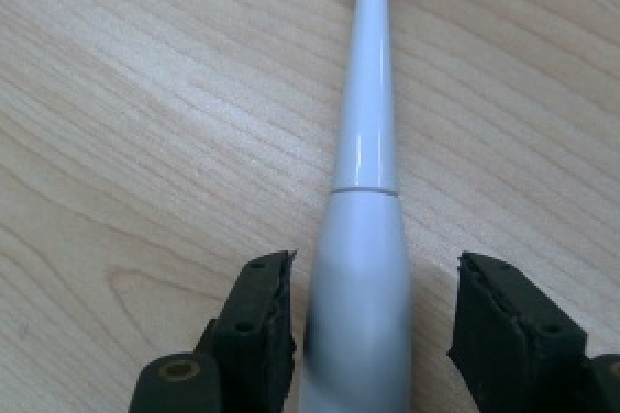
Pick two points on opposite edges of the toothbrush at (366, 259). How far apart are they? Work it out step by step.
Physical size ≈ 1.8 cm
Opposite edges: (315, 258), (407, 261)
Apparent size = √((407 − 315)² + (261 − 258)²) = 92 px
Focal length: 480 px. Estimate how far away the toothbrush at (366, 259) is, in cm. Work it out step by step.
Depth = focal length × physical size / apparent size = 480 × 1.8 / 92 = 9.4 cm
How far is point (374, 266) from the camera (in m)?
0.090
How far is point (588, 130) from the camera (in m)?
0.122
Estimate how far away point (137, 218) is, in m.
0.124
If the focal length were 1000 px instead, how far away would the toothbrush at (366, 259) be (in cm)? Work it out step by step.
Depth = focal length × physical size / apparent size = 1000 × 1.8 / 92 = 19.6 cm
